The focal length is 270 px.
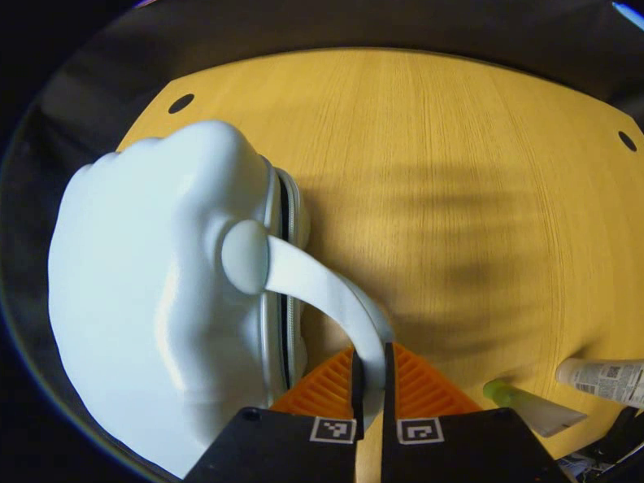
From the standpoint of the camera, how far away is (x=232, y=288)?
0.098 meters

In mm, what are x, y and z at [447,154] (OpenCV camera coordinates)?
(124, -104, 229)

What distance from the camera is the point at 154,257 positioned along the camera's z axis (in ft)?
0.269

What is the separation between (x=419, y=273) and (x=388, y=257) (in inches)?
1.21

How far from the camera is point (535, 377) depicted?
0.151m

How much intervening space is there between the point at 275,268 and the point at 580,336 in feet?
0.969

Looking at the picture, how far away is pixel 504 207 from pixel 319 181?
0.183 meters

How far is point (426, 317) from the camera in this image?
0.194 m

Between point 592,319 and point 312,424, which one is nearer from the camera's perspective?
point 312,424

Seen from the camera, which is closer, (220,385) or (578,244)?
(220,385)

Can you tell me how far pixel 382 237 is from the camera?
22.0 centimetres

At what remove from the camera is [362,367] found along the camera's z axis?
0.105m

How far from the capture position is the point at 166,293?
0.263 ft

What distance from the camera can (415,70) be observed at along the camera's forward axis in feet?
0.907

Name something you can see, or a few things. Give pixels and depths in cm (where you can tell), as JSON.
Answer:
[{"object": "matching strap handle", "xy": [330, 297], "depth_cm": 10.9}, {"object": "worktop", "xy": [476, 191], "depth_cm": 21.2}, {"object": "suitcase", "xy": [151, 289]}]

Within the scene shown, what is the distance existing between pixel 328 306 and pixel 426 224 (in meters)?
0.146

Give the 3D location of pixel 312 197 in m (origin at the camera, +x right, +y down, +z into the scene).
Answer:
(-0.010, -0.046, 0.243)

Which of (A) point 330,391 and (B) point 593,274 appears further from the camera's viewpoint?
(B) point 593,274
